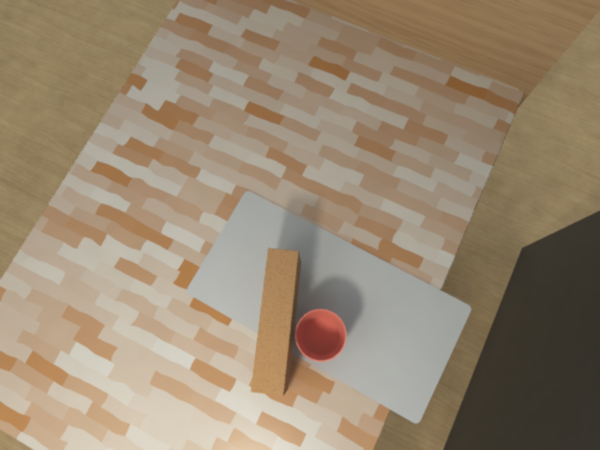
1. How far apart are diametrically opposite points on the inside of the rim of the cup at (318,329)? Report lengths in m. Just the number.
0.077
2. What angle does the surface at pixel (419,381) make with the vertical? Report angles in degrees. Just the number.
90
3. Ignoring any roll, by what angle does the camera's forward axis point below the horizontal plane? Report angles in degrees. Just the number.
76
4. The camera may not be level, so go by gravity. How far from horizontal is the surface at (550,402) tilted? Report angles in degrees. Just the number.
90
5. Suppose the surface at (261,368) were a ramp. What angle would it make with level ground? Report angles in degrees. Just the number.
0
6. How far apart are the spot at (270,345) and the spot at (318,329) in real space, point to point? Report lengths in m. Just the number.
0.132
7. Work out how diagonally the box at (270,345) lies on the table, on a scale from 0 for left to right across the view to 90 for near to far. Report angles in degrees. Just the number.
84
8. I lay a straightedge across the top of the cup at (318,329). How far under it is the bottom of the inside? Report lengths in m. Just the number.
0.072
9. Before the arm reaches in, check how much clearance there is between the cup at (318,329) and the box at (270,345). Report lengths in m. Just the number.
0.006
